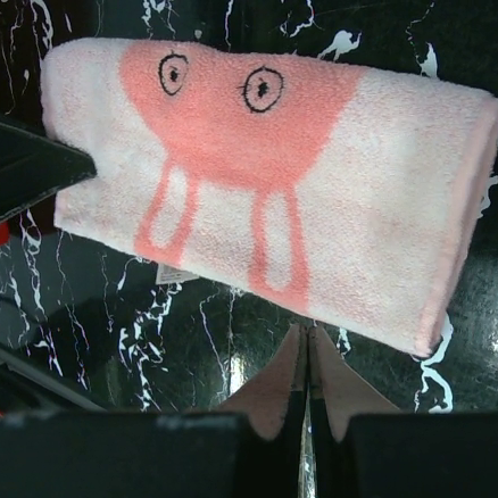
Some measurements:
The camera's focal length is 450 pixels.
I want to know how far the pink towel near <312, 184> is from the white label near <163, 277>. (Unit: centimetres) 14.6
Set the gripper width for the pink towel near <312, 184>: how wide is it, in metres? 0.114
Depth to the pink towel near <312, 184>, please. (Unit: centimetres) 20.4
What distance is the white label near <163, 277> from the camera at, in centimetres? 30.1
